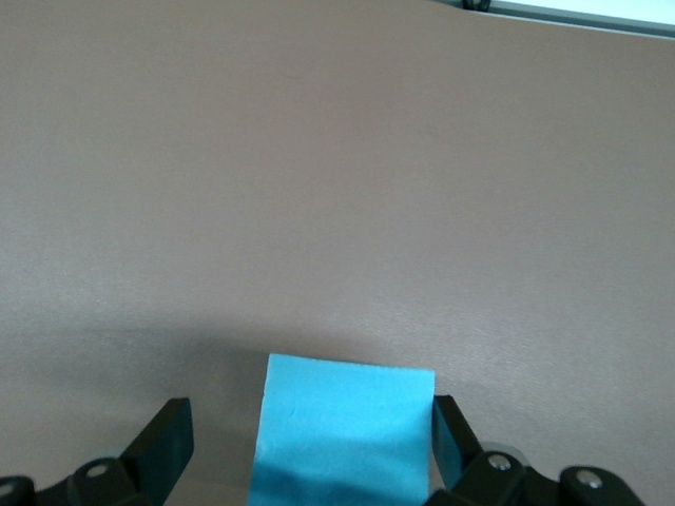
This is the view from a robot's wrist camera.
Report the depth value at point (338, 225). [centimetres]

Depth: 21.6 cm.

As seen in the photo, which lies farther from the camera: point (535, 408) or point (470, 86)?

Point (470, 86) is farther.

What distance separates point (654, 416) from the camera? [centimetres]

That's 18.7 cm.

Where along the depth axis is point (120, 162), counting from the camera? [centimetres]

Around 22.9 cm.

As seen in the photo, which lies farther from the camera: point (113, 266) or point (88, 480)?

Point (113, 266).

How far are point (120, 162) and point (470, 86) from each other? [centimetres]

Straight line: 20.5 cm.

